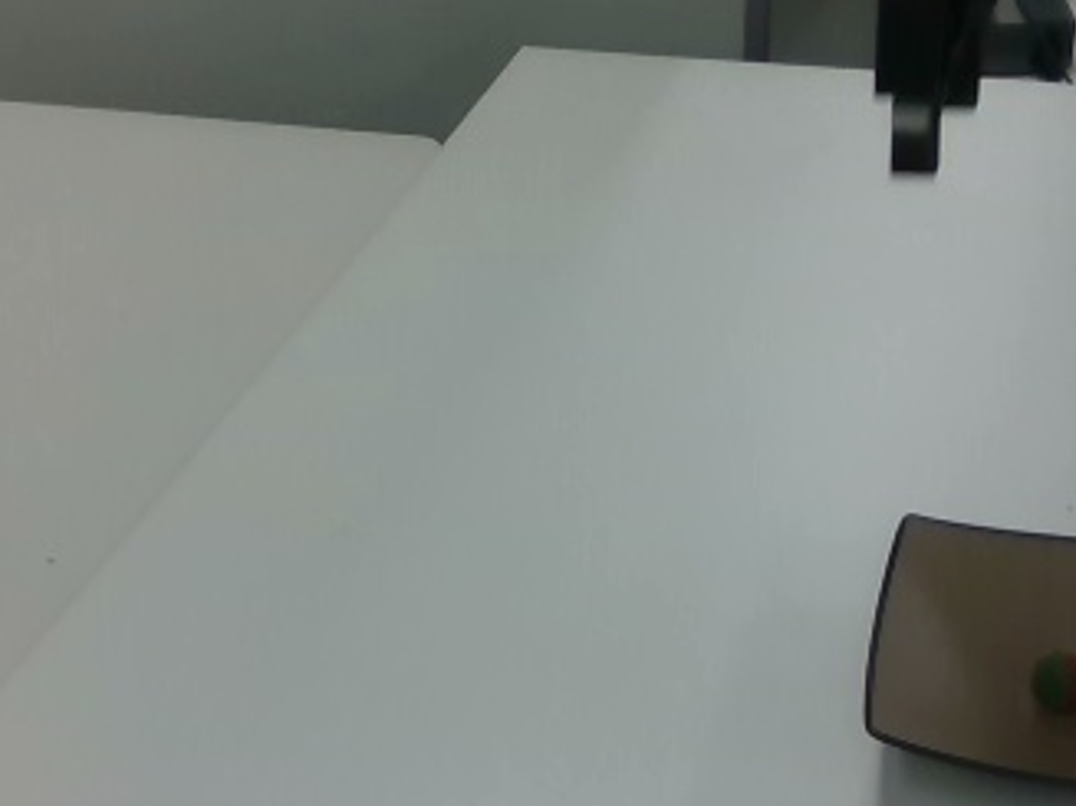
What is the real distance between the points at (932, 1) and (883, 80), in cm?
4.1
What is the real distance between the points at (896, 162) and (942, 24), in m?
0.066
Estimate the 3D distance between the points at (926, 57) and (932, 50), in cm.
0.4
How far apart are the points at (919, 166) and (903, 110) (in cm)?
2.8
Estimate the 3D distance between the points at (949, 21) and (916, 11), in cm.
4.9
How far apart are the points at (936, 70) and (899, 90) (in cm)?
2.5
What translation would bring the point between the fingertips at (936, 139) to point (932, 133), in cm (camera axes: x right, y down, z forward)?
-1.5, 0.9, -5.1
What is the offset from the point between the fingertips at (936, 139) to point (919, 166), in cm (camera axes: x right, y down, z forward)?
-2.0, 2.3, -4.7
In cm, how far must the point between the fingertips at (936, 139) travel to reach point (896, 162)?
5.6
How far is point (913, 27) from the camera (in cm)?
89.3
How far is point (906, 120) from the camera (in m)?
0.933
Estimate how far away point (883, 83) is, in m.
0.908
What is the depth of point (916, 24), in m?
0.891
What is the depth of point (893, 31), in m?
0.897
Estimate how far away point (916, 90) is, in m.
0.904
